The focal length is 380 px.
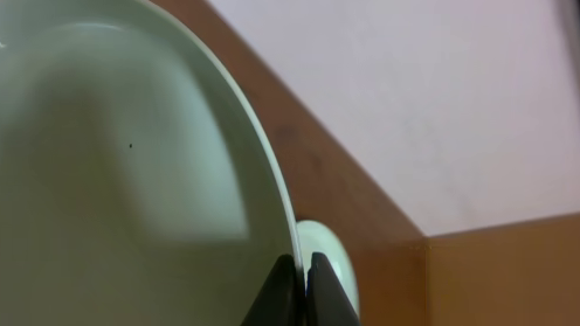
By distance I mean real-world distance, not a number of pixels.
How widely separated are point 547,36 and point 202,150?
507mm

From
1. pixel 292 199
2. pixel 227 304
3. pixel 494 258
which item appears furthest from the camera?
pixel 494 258

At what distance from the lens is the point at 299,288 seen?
8.2 cm

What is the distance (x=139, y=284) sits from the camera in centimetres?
12.7

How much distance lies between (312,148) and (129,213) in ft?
1.542

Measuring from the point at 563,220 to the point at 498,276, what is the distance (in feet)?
0.560

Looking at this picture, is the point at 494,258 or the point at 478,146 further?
the point at 494,258

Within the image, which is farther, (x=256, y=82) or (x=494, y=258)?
(x=494, y=258)

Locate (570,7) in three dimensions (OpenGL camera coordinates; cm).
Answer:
(32.4, 18.0, -42.1)

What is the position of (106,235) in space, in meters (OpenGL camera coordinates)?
(-0.063, -0.025, -0.132)

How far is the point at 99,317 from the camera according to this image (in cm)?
13.1

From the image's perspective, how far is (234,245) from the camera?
0.380ft

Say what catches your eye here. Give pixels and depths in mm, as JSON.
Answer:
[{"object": "mint-green plate", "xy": [80, 173], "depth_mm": 135}]

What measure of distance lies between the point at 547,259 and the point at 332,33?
623 mm

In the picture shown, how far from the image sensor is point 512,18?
1.439 feet

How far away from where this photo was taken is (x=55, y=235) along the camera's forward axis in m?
0.138

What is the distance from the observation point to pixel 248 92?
0.498m

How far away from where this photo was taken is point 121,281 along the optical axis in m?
0.129
